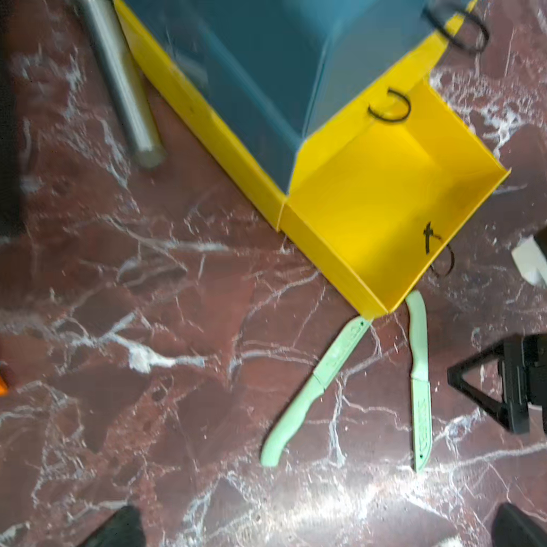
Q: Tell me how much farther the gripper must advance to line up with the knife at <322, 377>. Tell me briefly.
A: Around 9 inches forward.
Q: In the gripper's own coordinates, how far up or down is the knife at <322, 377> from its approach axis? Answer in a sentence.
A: The gripper should go 5 inches down.
